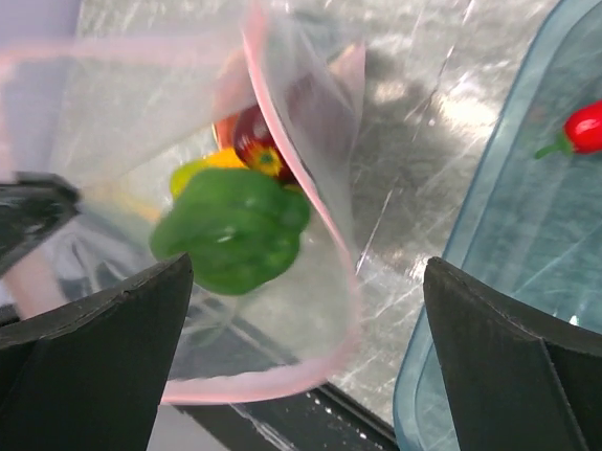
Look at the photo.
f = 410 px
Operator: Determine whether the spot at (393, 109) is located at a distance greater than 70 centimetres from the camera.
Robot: No
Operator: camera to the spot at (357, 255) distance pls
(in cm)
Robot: Approximately 37.0 centimetres
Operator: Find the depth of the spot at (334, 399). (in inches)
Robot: Approximately 15.5 inches
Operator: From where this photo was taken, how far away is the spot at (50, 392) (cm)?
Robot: Approximately 7.7 centimetres
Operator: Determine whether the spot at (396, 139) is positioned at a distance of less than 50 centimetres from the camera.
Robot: Yes
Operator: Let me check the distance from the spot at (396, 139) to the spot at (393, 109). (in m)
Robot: Approximately 0.026 metres
